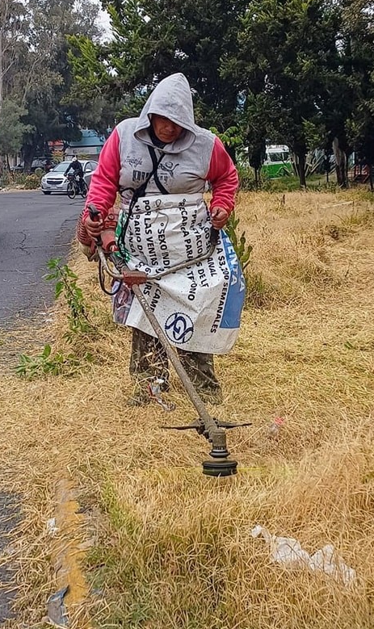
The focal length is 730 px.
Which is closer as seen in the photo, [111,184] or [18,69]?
[111,184]

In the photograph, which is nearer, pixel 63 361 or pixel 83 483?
pixel 83 483

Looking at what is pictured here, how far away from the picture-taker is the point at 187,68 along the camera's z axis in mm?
25313

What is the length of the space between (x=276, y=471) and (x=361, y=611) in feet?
2.98

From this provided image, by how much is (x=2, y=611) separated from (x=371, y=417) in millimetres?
1859

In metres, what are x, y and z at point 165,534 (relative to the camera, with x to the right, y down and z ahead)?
(-0.07, 0.73, 2.44)

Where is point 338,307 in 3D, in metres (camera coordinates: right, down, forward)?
(1.30, -0.06, 6.26)

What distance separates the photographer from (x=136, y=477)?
9.75 feet

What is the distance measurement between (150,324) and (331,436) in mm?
1065

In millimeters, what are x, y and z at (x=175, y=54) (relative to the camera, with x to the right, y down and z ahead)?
(-393, -9045, 25268)

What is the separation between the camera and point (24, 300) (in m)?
7.61

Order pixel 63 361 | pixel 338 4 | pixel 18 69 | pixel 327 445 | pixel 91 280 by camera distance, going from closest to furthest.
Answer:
pixel 327 445
pixel 63 361
pixel 91 280
pixel 338 4
pixel 18 69

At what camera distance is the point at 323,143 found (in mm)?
21888

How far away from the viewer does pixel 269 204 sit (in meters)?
14.2

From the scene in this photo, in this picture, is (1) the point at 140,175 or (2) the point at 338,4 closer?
(1) the point at 140,175

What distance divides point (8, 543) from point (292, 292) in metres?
4.18

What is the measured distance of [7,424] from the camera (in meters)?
3.99

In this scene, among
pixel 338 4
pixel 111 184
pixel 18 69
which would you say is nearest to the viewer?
pixel 111 184

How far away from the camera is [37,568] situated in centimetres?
270

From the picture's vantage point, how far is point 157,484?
287cm

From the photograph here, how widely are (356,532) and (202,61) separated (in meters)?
24.5

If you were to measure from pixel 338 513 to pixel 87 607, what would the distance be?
878 mm

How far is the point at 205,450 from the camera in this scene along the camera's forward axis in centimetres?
331
